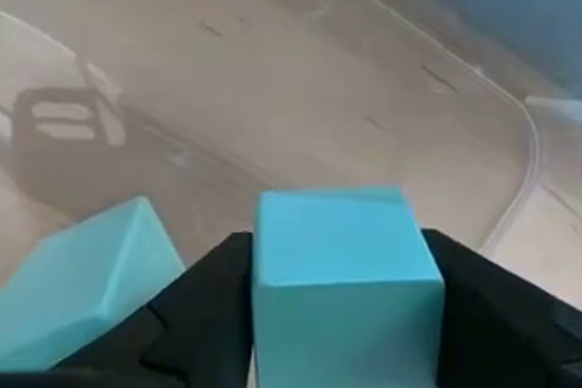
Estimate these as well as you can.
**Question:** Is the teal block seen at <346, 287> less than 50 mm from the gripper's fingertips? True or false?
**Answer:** True.

